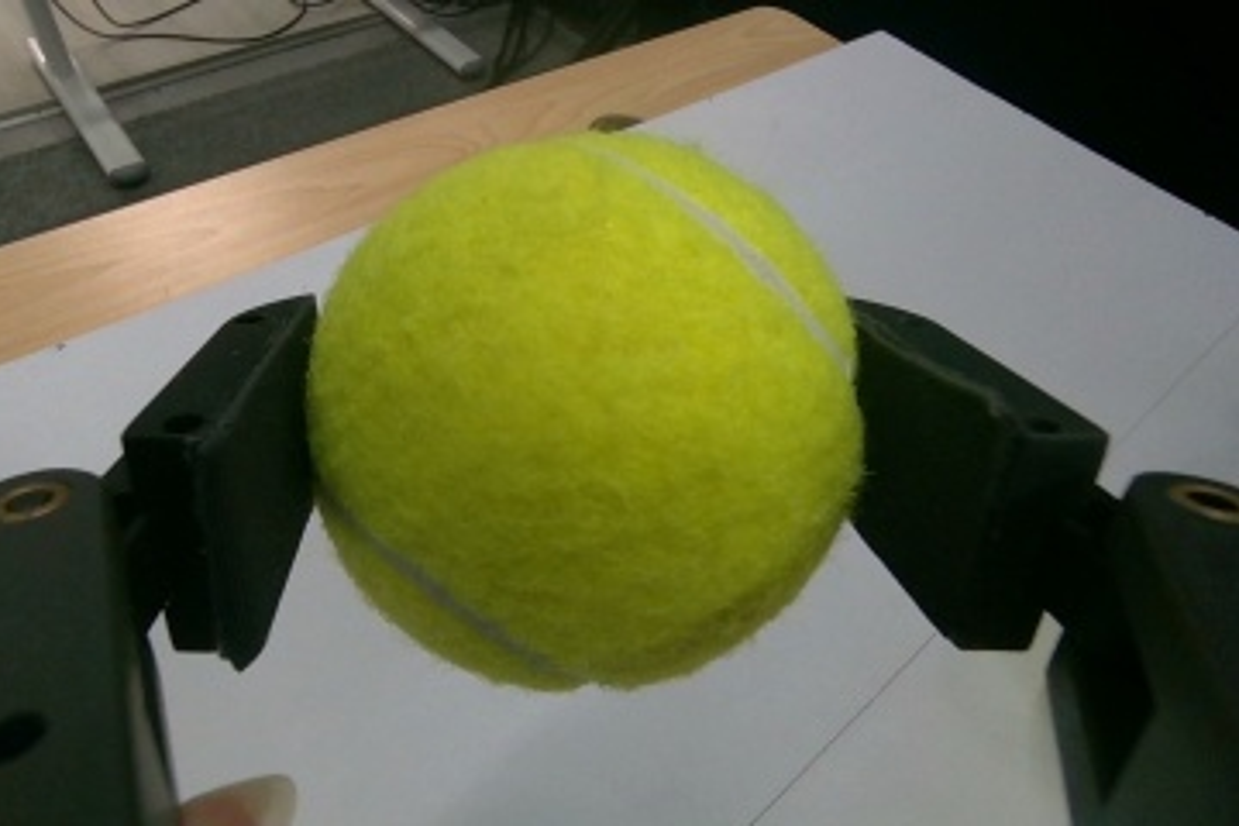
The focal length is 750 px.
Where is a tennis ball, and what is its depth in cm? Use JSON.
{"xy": [579, 404], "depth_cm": 7.6}
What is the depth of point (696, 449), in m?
0.08
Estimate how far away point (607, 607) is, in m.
0.08
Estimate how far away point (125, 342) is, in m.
0.32
